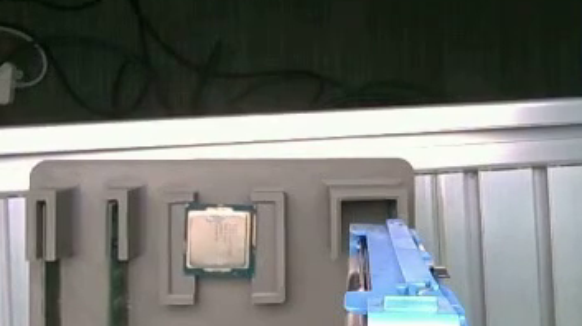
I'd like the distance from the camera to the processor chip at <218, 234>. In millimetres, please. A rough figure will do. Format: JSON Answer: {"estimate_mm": 341}
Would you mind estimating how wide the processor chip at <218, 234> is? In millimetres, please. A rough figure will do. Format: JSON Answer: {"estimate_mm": 35}
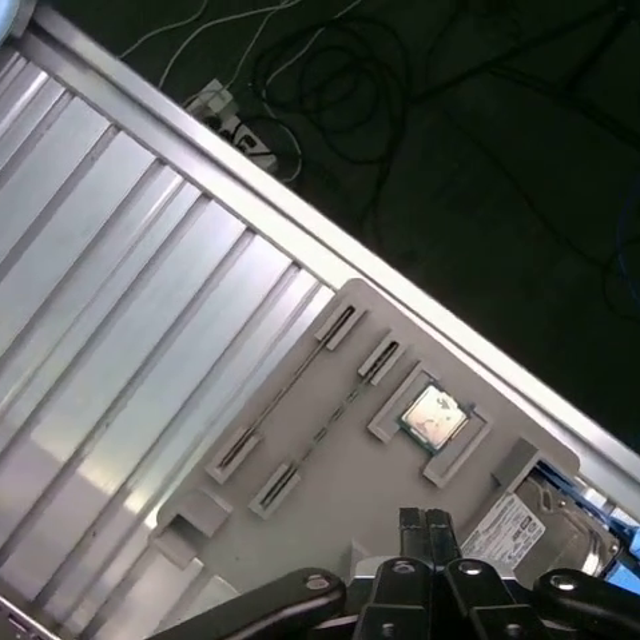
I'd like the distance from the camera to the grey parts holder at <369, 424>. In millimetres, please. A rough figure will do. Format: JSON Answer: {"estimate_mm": 352}
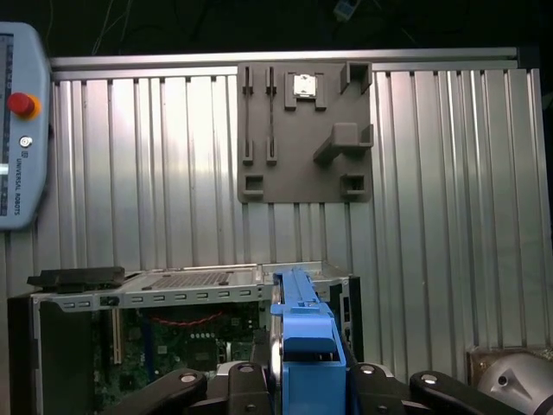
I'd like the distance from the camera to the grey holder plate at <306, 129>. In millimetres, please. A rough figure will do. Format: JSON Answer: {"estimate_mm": 530}
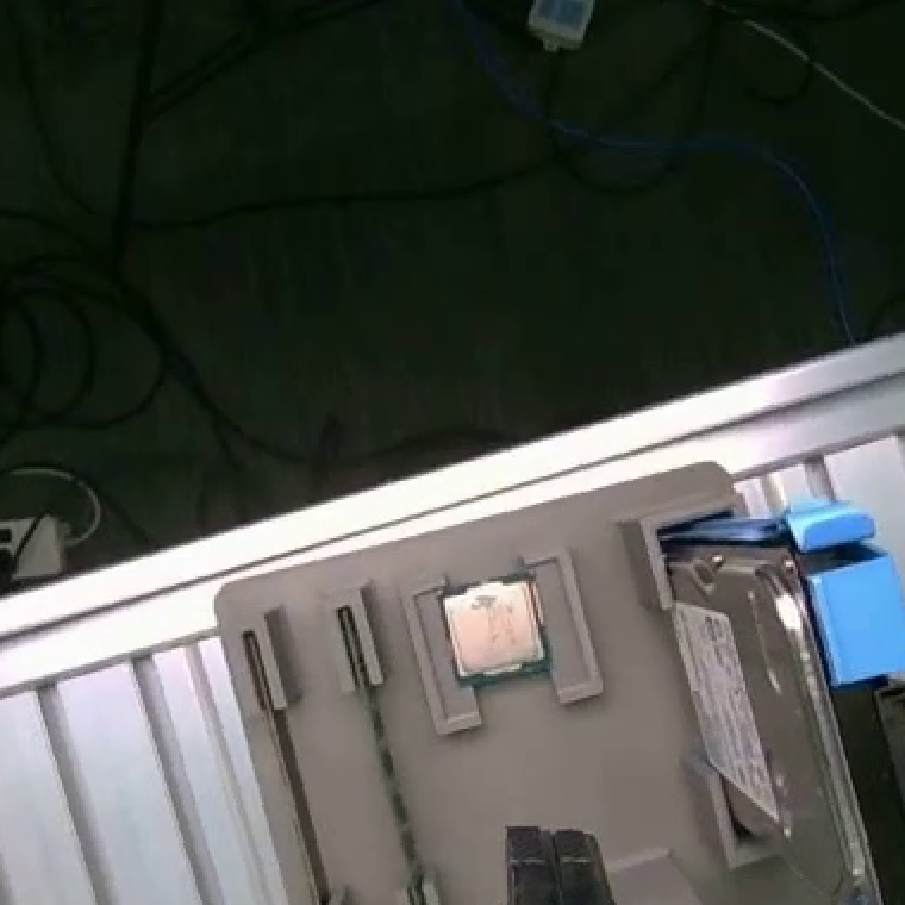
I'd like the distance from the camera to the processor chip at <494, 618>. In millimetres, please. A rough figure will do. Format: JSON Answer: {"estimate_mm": 355}
